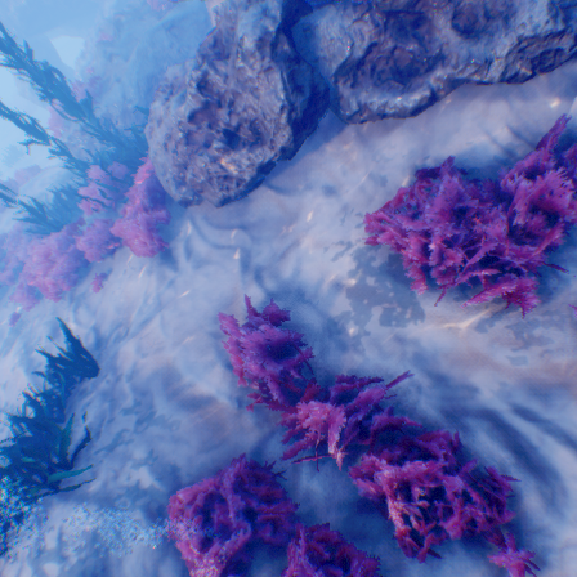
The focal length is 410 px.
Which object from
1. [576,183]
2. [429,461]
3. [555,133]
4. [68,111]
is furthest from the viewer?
[68,111]

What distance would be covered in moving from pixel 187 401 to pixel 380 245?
3.43 metres

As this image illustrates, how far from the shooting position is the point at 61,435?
211 inches

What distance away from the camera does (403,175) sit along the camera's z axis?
5.70m

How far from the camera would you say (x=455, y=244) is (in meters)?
4.57

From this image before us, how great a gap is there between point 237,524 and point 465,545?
2.25 meters

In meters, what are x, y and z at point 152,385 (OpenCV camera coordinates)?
(-2.00, 1.47, 6.27)

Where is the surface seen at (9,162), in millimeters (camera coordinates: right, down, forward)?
(-18885, -8457, 30404)

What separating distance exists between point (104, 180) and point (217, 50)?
5.09 metres

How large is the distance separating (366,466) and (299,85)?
16.9ft

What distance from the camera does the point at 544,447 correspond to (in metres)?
3.59

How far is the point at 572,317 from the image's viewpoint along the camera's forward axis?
4.07 meters

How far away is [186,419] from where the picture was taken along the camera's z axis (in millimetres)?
5627

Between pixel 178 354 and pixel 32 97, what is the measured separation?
26.6m

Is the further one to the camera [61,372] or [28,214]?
[28,214]

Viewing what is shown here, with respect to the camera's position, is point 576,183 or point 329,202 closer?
point 576,183

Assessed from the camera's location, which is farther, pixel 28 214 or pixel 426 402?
pixel 28 214

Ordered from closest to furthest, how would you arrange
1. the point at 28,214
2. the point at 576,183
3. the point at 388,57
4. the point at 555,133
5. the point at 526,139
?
1. the point at 576,183
2. the point at 555,133
3. the point at 526,139
4. the point at 388,57
5. the point at 28,214

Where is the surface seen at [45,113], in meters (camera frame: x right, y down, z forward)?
(-18.14, -13.04, 33.56)

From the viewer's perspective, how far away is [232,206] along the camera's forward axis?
7.69 meters

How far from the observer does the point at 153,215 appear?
8385 millimetres

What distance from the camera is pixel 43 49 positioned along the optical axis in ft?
83.9

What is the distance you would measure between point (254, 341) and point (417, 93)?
3.94 meters
